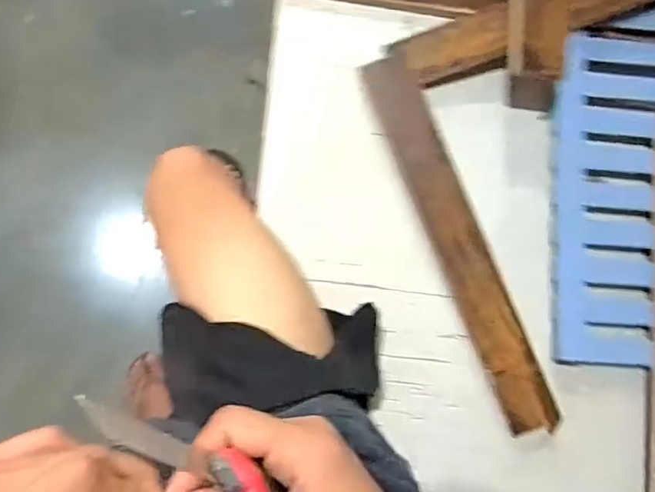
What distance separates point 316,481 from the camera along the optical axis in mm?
261

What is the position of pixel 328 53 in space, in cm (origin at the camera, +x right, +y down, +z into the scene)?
(0.1, -23.6, 70.2)

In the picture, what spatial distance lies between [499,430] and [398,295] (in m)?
0.20

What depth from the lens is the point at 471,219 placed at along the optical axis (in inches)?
26.91

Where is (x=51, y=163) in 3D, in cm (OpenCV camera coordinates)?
(-71.6, -21.5, 144.4)

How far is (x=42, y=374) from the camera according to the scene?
144.5 cm

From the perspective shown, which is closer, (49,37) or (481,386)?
(481,386)

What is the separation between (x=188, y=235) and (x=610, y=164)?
1.727 feet

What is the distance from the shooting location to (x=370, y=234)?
2.227ft

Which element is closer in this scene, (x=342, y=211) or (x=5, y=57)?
(x=342, y=211)

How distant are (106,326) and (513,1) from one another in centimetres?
124.3

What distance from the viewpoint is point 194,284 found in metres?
0.58

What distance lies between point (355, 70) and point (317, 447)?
1.766ft

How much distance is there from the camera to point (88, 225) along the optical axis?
1.47 meters

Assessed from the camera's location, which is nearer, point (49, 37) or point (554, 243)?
point (554, 243)

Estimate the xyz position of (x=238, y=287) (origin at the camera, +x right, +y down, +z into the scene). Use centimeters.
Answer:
(-8.9, 4.1, 56.7)

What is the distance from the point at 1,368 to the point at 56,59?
804 mm

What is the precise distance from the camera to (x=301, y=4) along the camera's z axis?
699 mm

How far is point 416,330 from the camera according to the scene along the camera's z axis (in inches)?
26.86

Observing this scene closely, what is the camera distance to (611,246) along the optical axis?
2.421 feet

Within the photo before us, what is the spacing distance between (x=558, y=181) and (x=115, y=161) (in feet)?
3.66
